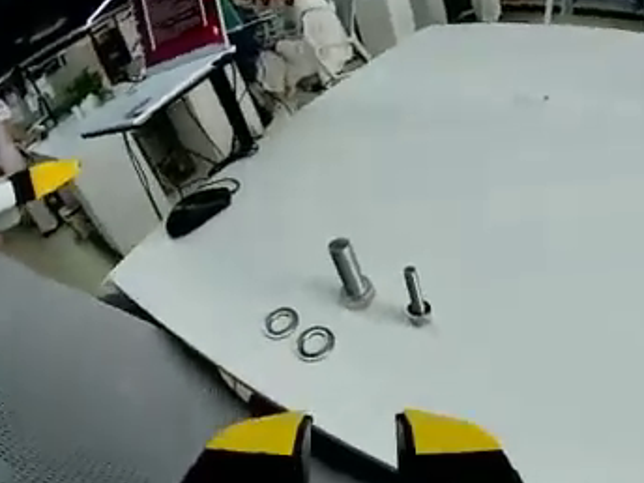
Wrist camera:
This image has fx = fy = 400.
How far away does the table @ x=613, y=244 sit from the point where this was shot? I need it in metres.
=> 0.300 metres
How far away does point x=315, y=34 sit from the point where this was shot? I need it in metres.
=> 2.142 metres
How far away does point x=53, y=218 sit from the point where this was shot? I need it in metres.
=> 3.048 metres
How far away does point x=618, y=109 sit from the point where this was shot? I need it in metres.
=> 0.464 metres
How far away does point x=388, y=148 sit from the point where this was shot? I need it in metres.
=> 0.563 metres
